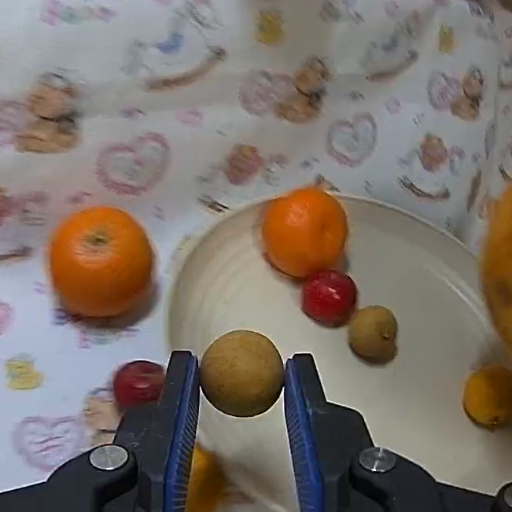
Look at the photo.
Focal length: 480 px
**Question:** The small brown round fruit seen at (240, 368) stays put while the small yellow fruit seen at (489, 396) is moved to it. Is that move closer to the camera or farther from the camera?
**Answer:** closer

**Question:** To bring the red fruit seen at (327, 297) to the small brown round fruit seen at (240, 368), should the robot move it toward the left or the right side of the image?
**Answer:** left

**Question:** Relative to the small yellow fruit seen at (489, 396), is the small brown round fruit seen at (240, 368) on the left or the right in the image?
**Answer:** left

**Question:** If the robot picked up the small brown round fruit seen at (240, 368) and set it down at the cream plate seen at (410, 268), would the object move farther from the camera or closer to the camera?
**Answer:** farther

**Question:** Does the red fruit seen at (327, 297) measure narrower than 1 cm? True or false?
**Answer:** false

